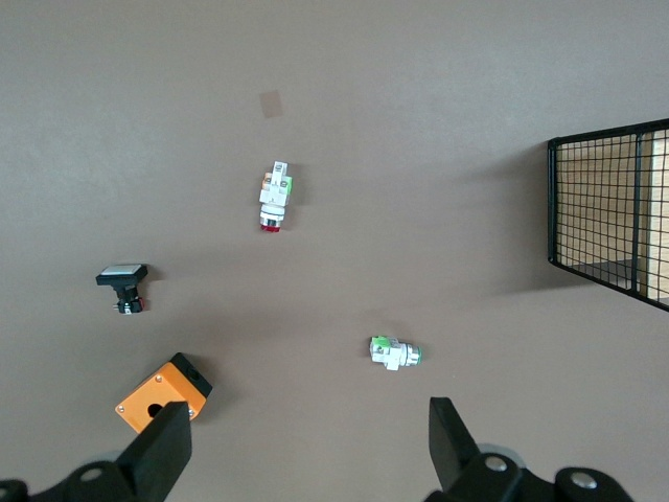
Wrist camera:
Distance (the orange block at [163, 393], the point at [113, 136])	32 centimeters
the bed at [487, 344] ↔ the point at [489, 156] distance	Not visible
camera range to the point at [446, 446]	12 centimeters
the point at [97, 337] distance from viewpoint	54 centimeters
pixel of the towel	No towel in this image
